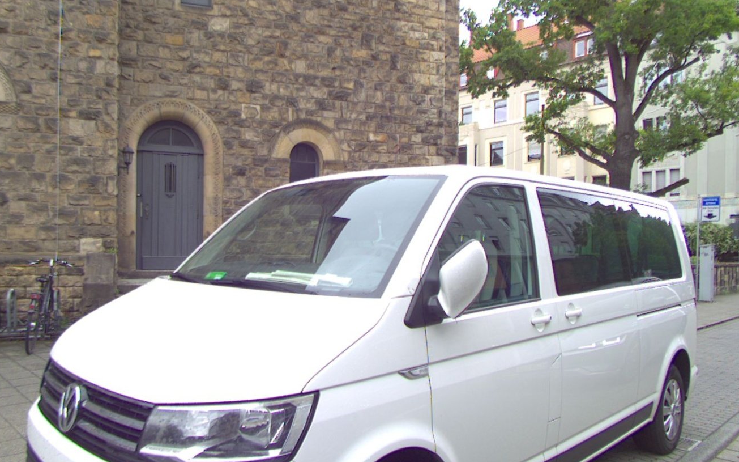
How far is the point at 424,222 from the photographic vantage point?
7.82ft

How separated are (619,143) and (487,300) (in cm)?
2811

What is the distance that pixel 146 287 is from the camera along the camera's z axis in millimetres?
2747

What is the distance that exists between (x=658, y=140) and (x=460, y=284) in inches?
1050

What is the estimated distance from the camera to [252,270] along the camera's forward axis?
255 cm

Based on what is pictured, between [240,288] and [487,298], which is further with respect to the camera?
[487,298]

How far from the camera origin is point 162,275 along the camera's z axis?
3199 mm

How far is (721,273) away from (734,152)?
856 inches

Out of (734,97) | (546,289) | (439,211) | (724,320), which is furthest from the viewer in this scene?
(734,97)

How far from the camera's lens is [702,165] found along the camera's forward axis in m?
40.8

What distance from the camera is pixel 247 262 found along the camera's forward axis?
3255 mm

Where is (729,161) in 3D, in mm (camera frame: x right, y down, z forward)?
(22846, -4194, 39887)

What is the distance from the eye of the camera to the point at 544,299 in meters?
2.97

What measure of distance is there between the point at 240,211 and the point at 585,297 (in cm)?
208

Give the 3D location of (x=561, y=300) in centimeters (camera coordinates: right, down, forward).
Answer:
(99, 35, 309)

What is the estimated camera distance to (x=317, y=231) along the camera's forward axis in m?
4.10

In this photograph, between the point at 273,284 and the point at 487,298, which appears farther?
the point at 487,298

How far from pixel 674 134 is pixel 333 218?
85.0 ft

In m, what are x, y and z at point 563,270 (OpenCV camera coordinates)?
(1.07, 0.22, 3.31)

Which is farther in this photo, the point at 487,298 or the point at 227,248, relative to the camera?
the point at 227,248

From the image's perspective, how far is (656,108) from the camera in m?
42.9

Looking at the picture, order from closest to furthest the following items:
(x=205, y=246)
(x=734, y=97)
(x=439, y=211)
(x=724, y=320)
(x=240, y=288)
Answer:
(x=240, y=288)
(x=439, y=211)
(x=205, y=246)
(x=724, y=320)
(x=734, y=97)

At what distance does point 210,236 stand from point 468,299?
1.57 m
